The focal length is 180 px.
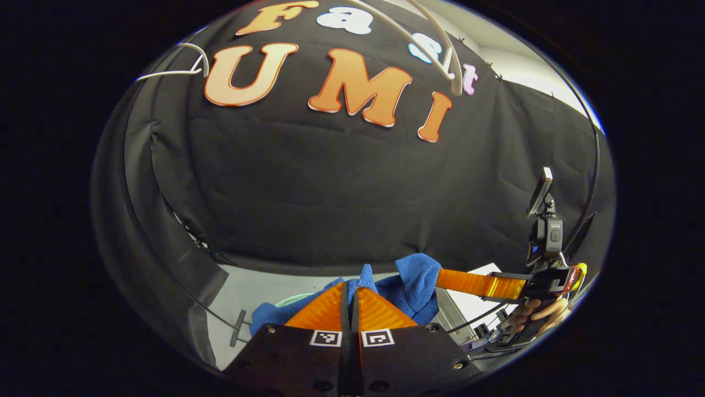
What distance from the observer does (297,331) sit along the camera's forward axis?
59mm

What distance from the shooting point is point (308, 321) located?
7.5cm

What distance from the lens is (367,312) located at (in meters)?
0.087

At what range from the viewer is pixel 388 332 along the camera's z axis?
0.201 feet

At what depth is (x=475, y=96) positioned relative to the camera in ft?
1.654

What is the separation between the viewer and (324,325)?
73 millimetres

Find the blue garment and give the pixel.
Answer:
[410, 275]

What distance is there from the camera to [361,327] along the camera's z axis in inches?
2.79

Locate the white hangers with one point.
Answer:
[440,50]
